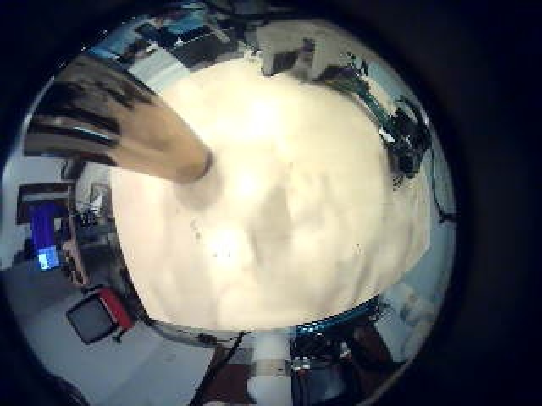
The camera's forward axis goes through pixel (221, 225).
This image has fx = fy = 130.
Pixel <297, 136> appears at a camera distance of 19cm.
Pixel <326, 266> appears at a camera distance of 21cm.
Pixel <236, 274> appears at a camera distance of 26cm.
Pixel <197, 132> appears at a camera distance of 24cm.
